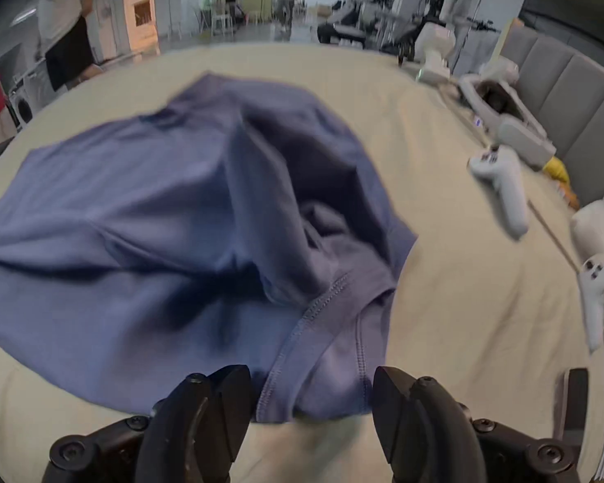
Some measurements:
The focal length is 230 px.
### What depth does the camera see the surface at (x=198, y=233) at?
20.0 cm.

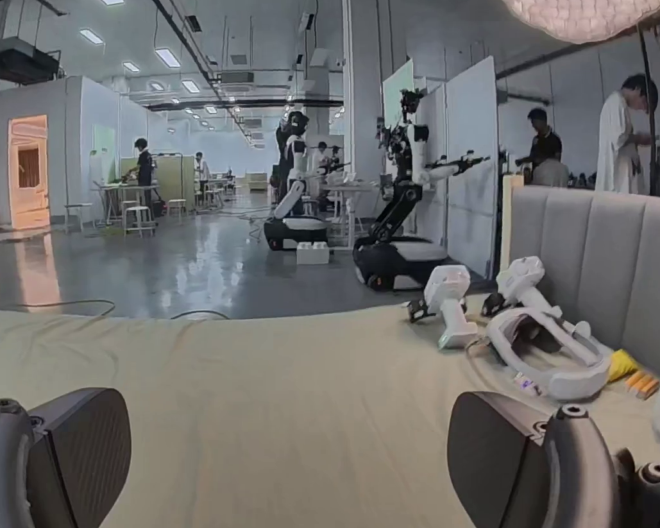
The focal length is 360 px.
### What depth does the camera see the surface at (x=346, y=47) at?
549.1 cm.

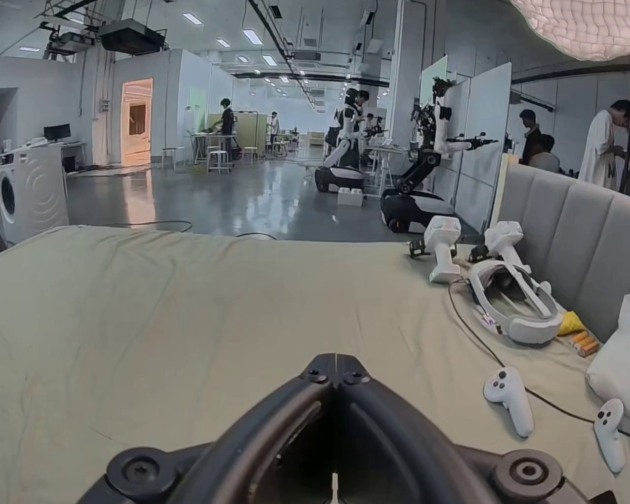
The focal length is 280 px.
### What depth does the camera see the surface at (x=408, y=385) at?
41.7 cm.

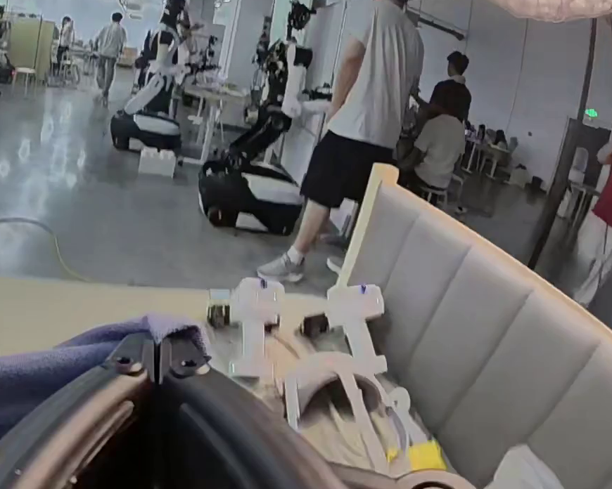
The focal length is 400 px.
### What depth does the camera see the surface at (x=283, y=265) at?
214.7 cm.

